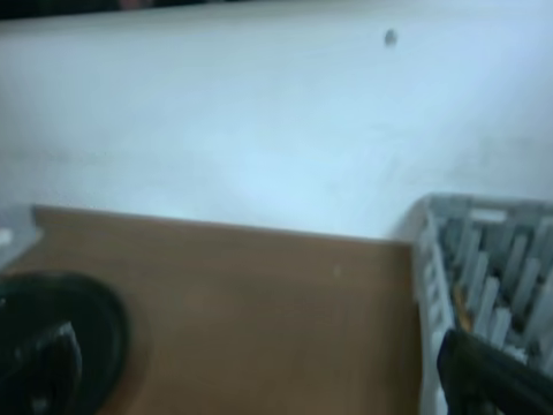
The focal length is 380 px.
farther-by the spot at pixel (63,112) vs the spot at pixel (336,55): 160mm
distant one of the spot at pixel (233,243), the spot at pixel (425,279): the spot at pixel (233,243)
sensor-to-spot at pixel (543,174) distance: 571mm
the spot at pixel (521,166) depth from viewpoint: 572mm
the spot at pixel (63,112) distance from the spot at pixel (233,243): 436mm
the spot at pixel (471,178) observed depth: 596mm
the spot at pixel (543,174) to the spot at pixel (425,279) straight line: 269mm
